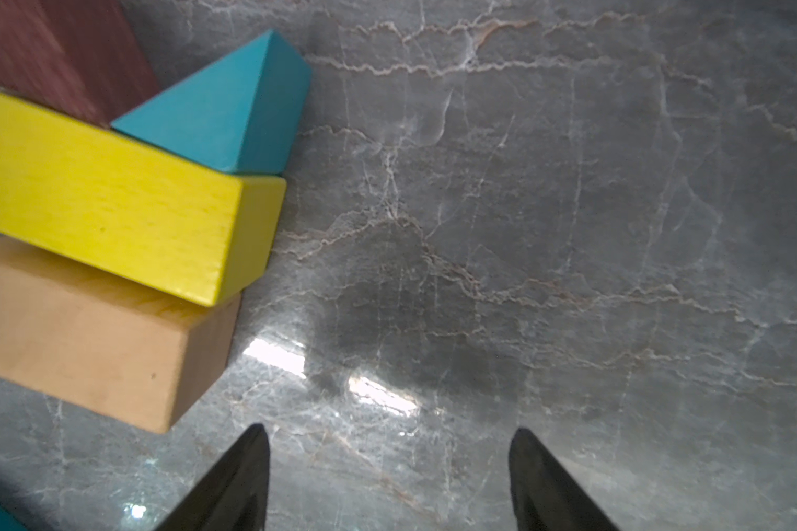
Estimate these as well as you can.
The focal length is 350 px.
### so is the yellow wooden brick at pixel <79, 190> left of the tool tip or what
yes

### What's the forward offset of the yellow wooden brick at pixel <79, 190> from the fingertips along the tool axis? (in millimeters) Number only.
13

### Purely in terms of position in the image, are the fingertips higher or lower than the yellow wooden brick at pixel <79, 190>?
lower

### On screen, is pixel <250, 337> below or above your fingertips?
above

